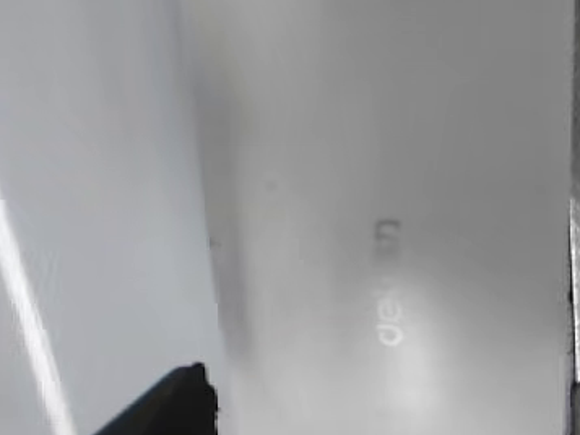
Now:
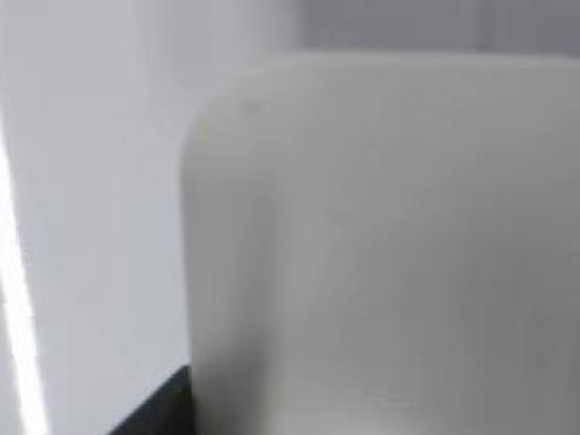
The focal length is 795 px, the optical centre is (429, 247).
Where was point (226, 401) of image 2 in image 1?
moved
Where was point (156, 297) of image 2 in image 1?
out of view
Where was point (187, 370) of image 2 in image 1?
on the gripper
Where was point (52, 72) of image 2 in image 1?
out of view
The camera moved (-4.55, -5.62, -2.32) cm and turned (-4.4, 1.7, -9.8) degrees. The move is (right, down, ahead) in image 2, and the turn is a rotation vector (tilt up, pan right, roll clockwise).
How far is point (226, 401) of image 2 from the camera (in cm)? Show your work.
In image 1: it moved, so can't triangulate
Estimated depth ≈ 10.7 cm
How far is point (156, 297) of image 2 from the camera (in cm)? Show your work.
In image 1: out of view, so can't triangulate
Estimated depth ≈ 19.5 cm
